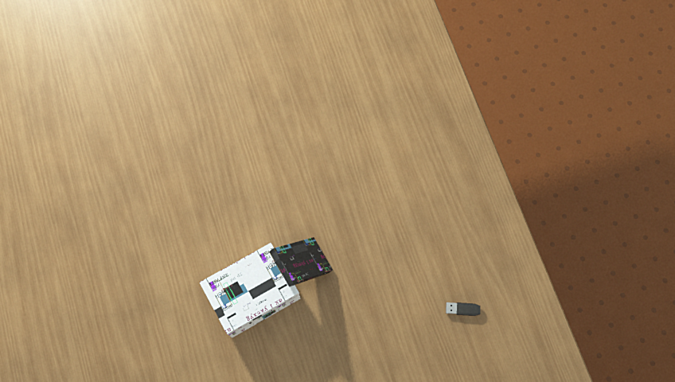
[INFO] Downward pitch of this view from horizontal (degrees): 74 degrees
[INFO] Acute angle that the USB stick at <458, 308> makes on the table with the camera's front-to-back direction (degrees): 89 degrees
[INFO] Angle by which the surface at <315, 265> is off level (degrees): 48 degrees
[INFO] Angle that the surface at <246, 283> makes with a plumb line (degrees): 90 degrees
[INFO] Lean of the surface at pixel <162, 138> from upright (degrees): 90 degrees
